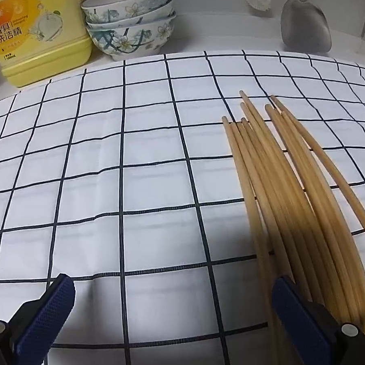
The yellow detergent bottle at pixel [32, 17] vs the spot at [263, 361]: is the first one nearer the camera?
no
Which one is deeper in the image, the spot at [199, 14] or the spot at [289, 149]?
the spot at [199, 14]
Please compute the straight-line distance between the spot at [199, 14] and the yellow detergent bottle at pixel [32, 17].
~25.2 centimeters
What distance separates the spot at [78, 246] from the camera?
~13.5 centimeters
